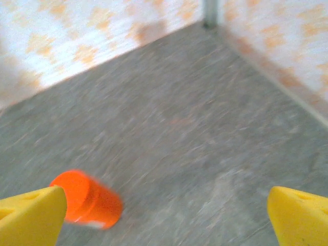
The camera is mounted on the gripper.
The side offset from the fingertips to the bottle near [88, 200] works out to 8.6 cm to the left.
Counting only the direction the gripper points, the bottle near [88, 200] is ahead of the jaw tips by 9.0 cm.
